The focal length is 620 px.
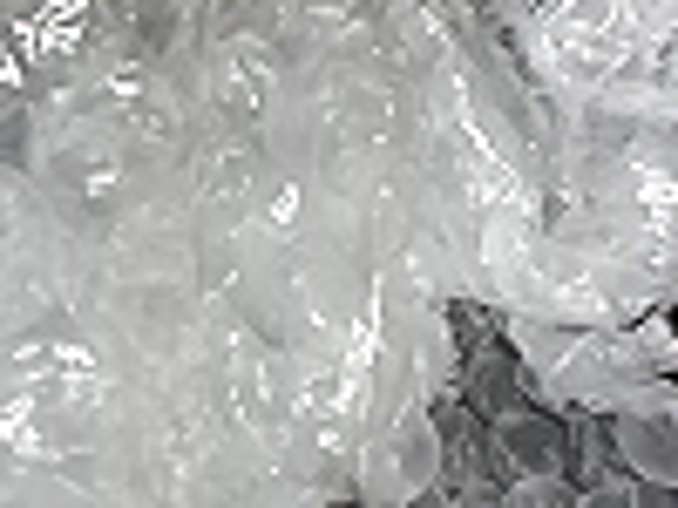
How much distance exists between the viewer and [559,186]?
0.199 metres

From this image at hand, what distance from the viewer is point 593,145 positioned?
20.0cm

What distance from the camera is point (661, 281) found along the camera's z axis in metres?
0.211

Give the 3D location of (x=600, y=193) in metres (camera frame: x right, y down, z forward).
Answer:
(0.079, -0.019, 0.202)

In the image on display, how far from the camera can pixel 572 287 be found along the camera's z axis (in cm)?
20.3

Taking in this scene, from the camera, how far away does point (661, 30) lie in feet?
0.641

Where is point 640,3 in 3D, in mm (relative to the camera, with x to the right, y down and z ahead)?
(86, -73, 193)

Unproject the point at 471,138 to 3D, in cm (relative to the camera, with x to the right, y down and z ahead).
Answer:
(3.8, -3.4, 19.0)

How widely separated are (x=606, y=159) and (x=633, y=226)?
23mm

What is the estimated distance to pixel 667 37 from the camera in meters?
0.196

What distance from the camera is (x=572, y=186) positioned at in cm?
20.0

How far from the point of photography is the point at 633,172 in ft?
0.664

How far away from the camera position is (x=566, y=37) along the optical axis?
0.631 feet
